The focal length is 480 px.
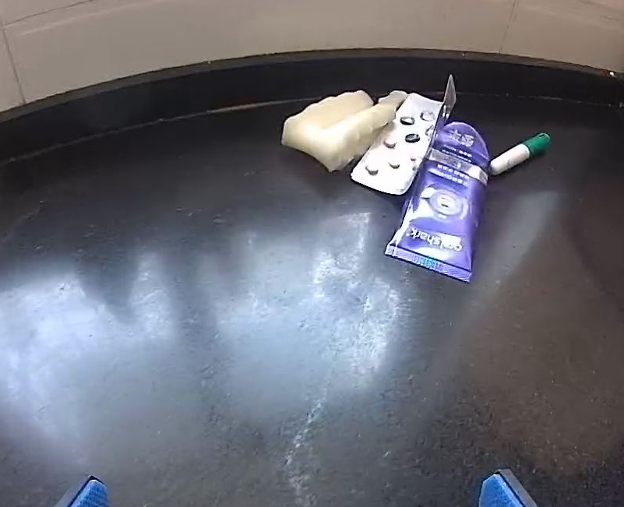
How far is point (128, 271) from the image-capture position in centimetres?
26.6

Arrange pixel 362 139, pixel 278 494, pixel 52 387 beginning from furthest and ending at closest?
1. pixel 362 139
2. pixel 52 387
3. pixel 278 494

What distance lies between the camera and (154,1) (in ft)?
1.036

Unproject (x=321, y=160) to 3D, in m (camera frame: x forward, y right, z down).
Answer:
(0.325, 0.007, -0.064)

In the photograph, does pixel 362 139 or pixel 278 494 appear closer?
pixel 278 494

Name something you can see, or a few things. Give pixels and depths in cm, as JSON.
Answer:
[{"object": "silver blister pack", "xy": [398, 153], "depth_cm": 33.8}, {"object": "green-capped white marker", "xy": [520, 153], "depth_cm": 36.4}, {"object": "purple wrapper", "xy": [438, 206], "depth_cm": 30.1}, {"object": "white tiled ledge", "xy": [212, 3], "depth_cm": 33.3}, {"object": "black countertop", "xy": [212, 346], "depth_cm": 23.6}]

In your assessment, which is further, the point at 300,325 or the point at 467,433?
the point at 300,325

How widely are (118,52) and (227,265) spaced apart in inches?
8.20

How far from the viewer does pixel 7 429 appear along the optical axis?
193 millimetres

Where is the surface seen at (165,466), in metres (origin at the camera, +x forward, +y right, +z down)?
(0.191, -0.066, 0.094)

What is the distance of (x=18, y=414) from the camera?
7.86 inches

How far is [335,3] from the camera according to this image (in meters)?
0.364

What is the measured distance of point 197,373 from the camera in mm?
225

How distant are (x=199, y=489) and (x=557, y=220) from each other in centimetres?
30.8

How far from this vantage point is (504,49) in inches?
17.30

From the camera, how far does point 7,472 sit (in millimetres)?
178

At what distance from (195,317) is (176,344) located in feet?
0.063

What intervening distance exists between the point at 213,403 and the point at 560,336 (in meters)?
0.203
